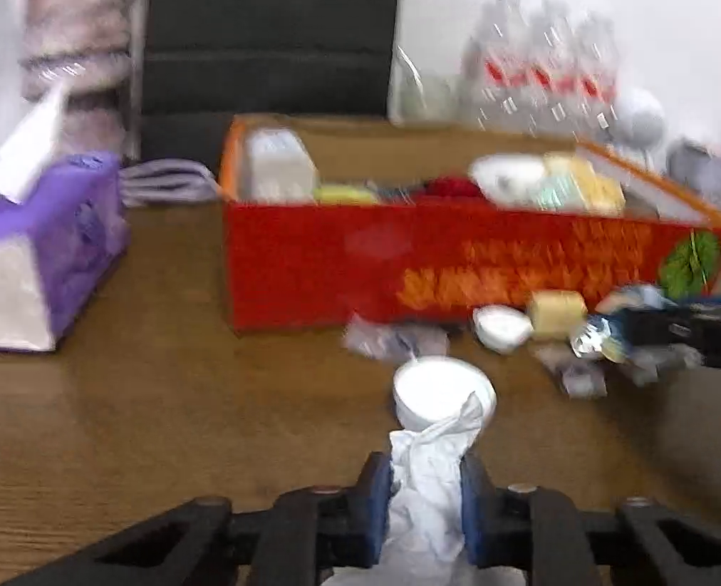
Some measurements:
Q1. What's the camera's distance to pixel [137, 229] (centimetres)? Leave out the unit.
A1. 38.2

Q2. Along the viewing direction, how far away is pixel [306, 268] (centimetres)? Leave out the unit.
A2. 24.5

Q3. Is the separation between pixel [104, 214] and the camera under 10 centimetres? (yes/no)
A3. No.

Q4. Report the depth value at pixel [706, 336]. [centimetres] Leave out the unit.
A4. 16.7

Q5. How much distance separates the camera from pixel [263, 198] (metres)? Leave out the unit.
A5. 0.338

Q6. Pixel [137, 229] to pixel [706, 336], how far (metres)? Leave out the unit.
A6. 0.375

